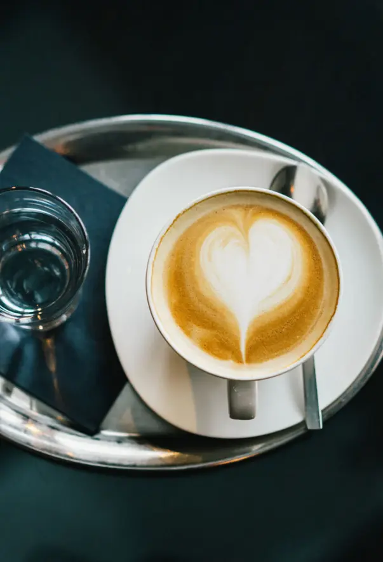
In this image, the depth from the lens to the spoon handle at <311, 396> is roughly 380 millimetres.
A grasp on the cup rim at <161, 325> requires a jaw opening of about 90 millimetres.
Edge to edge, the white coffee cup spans 88 millimetres.
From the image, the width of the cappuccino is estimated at 88 millimetres.
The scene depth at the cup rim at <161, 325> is 354 millimetres.
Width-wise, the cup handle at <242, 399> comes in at 13 millimetres.
